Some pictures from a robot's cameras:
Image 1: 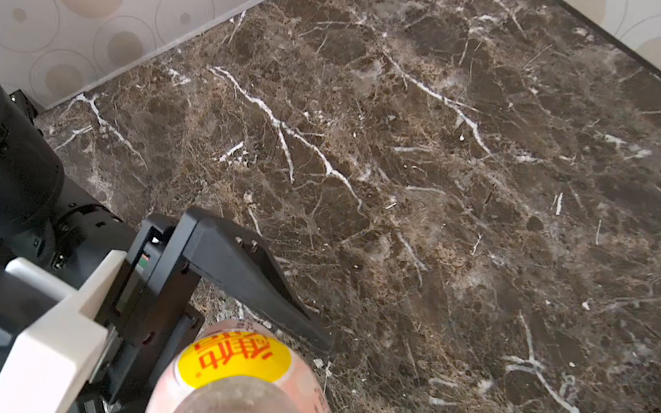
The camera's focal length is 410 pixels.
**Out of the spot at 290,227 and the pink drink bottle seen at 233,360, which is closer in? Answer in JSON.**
{"result": "pink drink bottle seen at 233,360"}

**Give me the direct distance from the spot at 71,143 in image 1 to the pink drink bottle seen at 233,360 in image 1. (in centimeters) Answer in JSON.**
{"result_cm": 55.7}

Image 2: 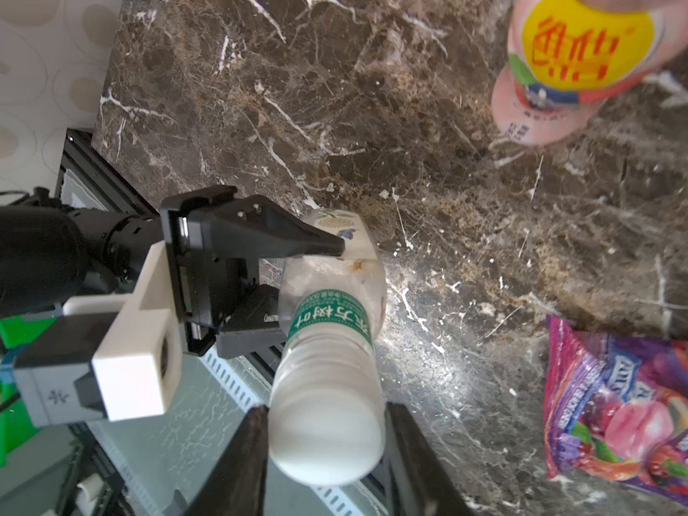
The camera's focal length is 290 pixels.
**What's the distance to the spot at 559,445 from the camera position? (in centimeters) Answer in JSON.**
{"result_cm": 25.5}

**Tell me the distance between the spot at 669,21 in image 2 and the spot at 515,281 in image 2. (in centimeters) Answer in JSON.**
{"result_cm": 20.4}

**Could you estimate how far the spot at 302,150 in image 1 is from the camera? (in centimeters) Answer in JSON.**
{"result_cm": 52.7}

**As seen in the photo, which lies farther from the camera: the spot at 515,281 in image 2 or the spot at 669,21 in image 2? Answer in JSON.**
{"result": "spot at 515,281 in image 2"}

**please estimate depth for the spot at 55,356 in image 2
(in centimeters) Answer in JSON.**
{"result_cm": 9.6}

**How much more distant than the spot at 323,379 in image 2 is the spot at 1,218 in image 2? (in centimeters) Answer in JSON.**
{"result_cm": 4.7}

